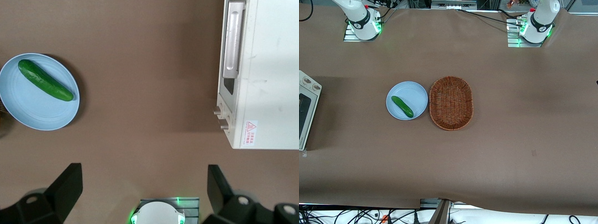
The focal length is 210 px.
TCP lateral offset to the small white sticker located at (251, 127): Right: 17.9 cm.
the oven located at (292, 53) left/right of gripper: Right.
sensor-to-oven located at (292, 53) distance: 35.6 cm.
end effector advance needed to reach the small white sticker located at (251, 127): 24.5 cm.
